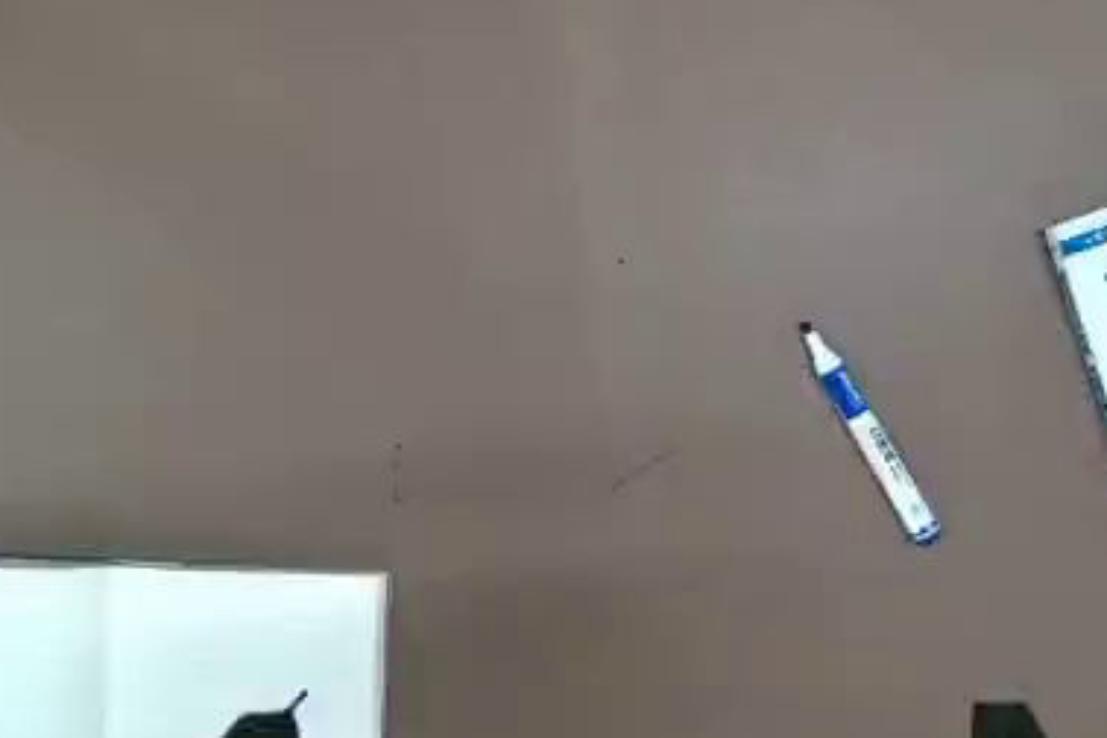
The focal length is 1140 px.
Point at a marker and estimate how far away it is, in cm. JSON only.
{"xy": [891, 472], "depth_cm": 61.0}
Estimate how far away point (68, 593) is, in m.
0.601
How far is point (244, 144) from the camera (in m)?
0.614
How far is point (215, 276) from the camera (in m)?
0.613
